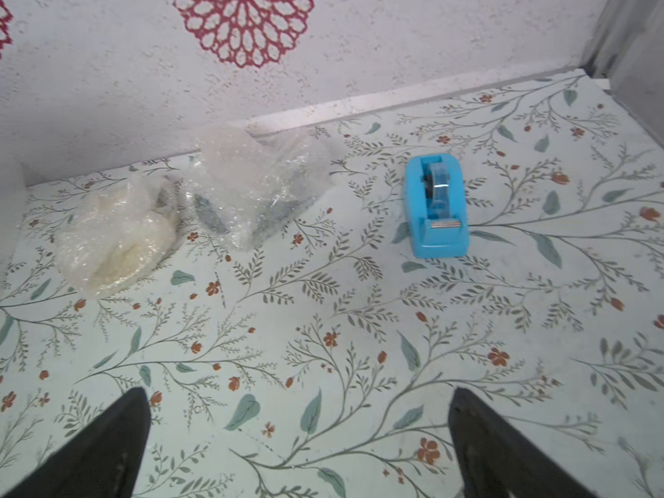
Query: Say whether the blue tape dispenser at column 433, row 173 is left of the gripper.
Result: no
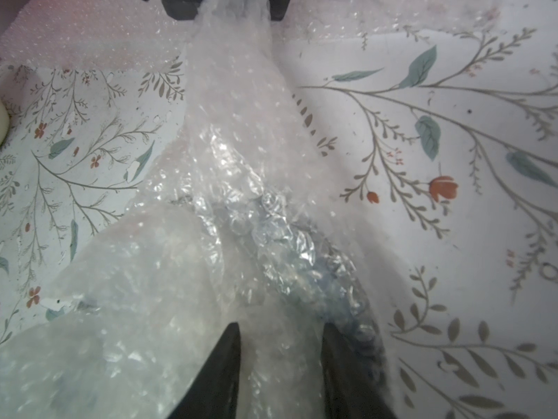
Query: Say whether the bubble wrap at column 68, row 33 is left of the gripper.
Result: yes
